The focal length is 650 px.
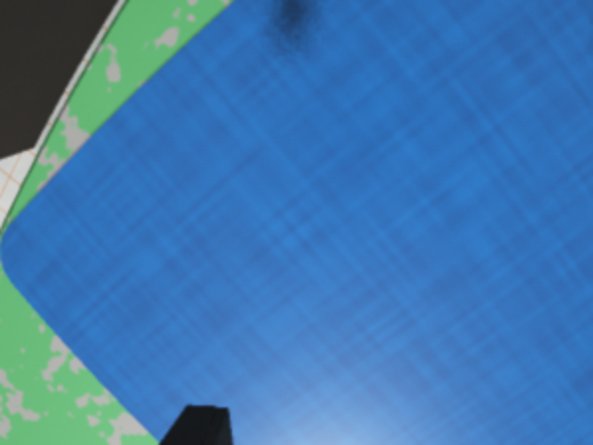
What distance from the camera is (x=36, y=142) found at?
965mm

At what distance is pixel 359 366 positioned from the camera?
192 mm

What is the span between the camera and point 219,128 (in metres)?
0.179

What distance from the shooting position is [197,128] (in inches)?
7.07

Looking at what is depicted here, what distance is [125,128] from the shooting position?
18.2cm

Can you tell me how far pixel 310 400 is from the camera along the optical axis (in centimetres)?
19.8
